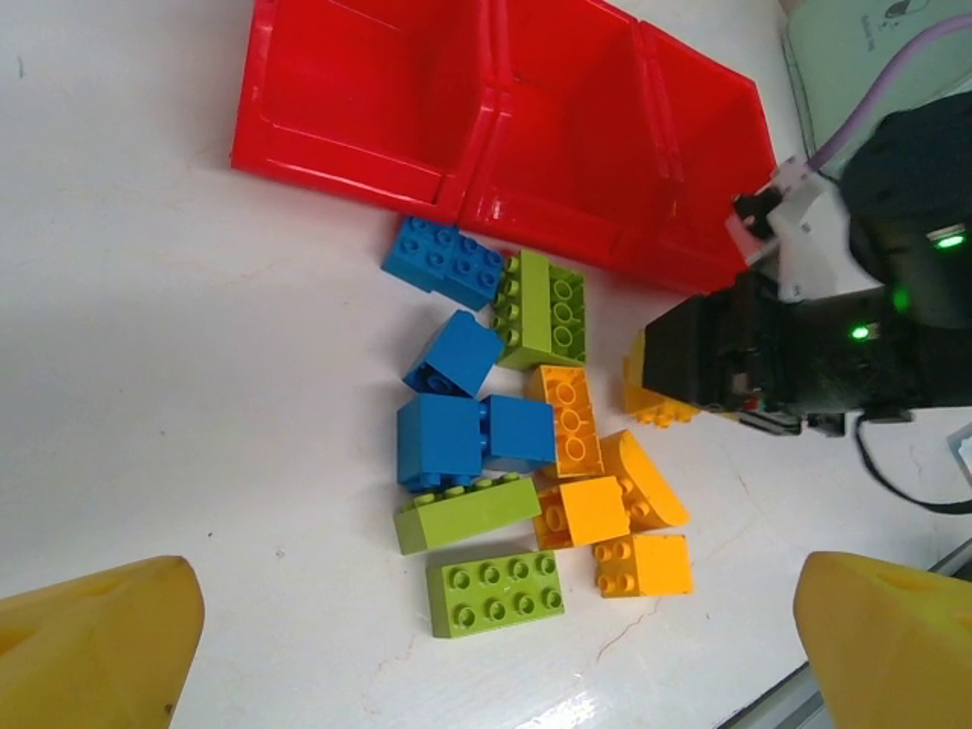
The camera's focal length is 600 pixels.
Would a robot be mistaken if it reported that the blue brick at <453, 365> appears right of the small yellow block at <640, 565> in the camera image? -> Yes.
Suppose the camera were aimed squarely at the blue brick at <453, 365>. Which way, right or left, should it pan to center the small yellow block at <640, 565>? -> Right.
